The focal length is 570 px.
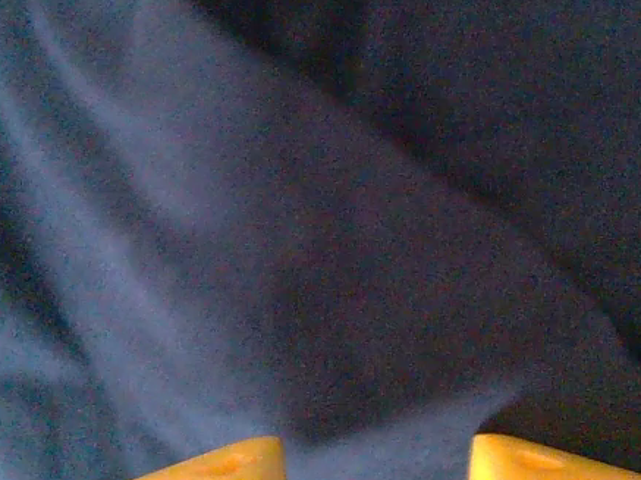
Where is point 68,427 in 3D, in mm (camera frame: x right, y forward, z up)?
(-59, 138, -44)

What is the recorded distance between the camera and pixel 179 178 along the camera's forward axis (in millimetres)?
108

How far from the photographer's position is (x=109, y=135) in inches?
4.66

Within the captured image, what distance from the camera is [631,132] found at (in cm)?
7.2

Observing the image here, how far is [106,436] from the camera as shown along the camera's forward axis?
0.135 meters

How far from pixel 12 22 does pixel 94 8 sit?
23mm

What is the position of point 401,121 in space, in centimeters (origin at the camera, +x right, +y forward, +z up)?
(1.3, 9.1, 1.9)

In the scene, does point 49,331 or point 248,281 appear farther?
point 49,331

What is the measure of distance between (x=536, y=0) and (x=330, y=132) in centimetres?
3.7

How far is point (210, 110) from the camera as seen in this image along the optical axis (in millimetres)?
101

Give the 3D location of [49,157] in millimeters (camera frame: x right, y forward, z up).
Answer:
(-57, 126, 17)

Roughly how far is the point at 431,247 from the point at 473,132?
19 millimetres

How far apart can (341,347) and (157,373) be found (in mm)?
45

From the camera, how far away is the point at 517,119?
8.3 cm

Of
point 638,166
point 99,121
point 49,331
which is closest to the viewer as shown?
point 638,166

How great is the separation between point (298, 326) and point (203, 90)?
0.145ft

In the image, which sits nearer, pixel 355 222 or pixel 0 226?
pixel 355 222

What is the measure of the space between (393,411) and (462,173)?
4.2 cm

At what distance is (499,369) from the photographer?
87mm

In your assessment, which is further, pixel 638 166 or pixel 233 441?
pixel 233 441

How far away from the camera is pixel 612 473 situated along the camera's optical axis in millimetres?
71

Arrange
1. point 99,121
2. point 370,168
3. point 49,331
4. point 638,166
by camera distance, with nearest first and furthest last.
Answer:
point 638,166
point 370,168
point 99,121
point 49,331

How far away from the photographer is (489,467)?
0.079m
